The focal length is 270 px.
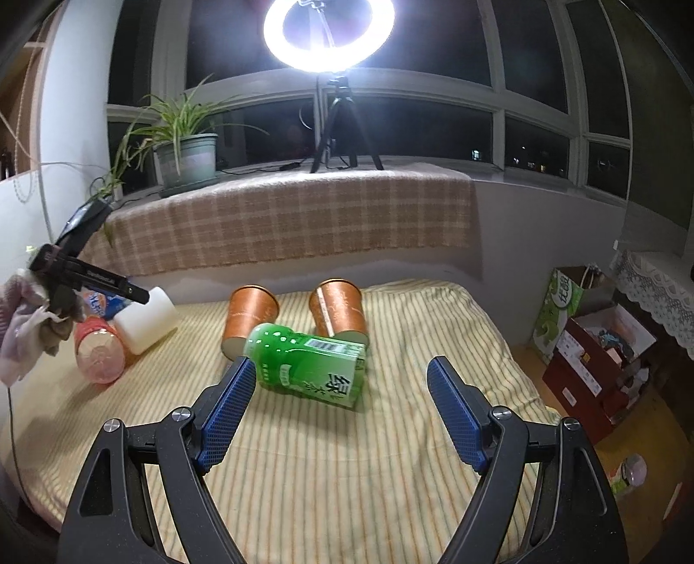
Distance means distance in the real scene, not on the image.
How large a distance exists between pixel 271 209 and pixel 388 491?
1.288 feet

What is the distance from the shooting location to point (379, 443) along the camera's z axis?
0.674 ft

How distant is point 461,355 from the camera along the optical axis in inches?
11.63

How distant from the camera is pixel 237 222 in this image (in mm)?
395

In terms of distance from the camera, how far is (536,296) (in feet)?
1.79

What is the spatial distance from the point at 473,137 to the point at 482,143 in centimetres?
6.1

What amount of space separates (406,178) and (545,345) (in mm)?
556

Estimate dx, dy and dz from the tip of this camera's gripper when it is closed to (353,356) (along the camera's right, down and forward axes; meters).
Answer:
(0.009, 0.023, 0.100)

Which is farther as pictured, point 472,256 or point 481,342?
point 472,256

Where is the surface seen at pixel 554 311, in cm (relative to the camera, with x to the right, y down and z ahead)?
(52.8, 5.7, 51.0)

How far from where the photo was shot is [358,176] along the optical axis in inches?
15.22

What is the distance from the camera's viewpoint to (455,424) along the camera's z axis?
7.9 centimetres

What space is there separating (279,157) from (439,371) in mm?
1167

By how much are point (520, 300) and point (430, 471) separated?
0.53 m

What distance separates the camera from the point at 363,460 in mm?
192

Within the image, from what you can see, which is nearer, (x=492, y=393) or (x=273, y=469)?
(x=273, y=469)

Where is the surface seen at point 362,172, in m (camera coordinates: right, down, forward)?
(0.034, -0.190, 0.408)

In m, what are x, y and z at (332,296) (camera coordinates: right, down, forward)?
(-0.012, 0.009, 0.318)

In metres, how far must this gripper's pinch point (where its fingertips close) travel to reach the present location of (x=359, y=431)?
0.13

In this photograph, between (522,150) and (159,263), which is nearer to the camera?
(159,263)

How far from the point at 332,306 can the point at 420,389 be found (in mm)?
135

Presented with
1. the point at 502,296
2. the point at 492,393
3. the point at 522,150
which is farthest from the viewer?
the point at 522,150

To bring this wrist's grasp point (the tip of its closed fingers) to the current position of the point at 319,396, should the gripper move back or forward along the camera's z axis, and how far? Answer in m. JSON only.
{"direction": "forward", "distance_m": 0.105}

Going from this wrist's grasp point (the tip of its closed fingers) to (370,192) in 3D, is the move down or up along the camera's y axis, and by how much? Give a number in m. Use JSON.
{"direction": "up", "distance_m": 0.185}

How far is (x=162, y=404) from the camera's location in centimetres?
23.6

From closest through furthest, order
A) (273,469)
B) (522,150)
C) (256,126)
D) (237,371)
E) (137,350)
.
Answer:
1. (237,371)
2. (273,469)
3. (137,350)
4. (256,126)
5. (522,150)

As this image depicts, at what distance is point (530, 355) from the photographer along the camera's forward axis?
584 mm
